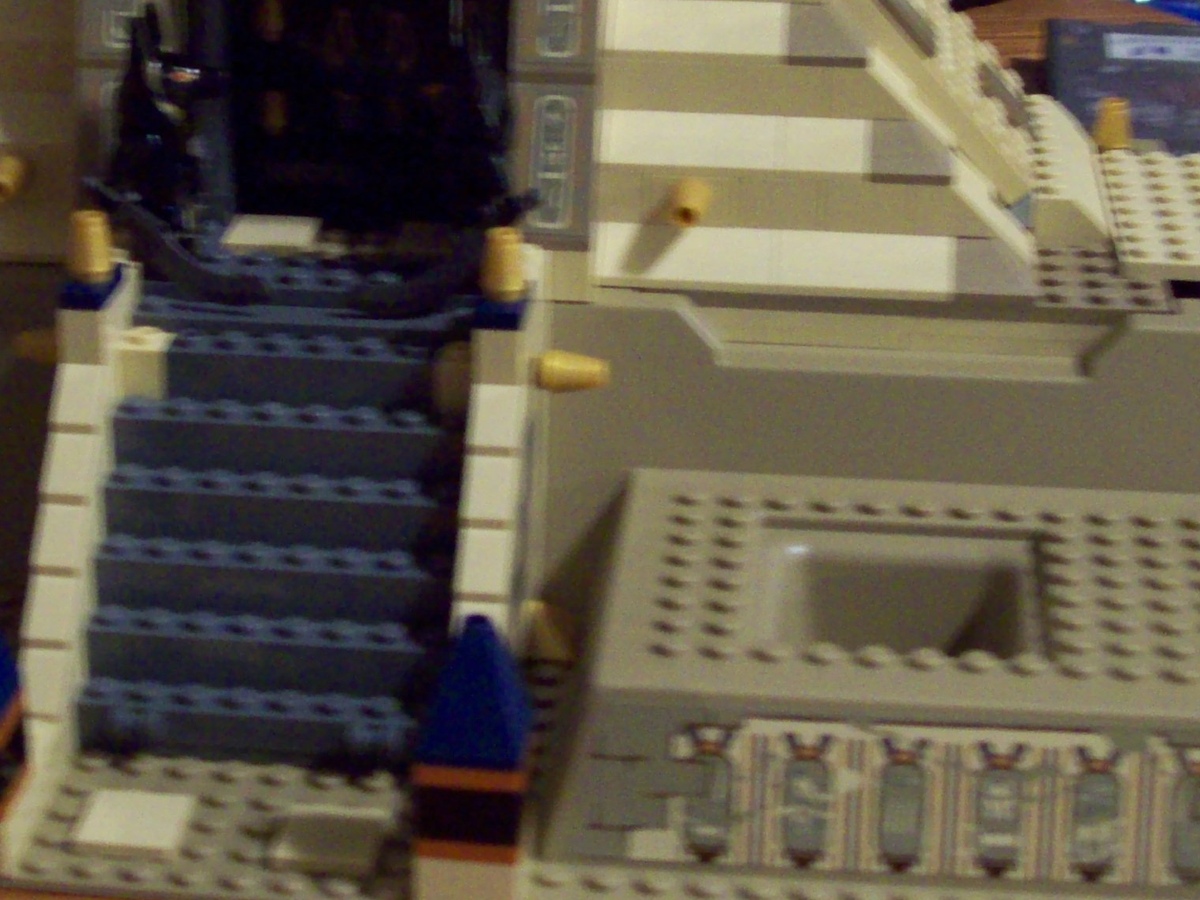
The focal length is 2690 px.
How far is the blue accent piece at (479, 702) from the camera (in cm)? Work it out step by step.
Opposite edges: (472, 615), (472, 768)
Real size ~ 2.3 cm
Size in the image = 768 - 615 = 153 px
Depth = focal length * real size / size in the image = 2690 * 2.3 / 153 = 40.4 cm
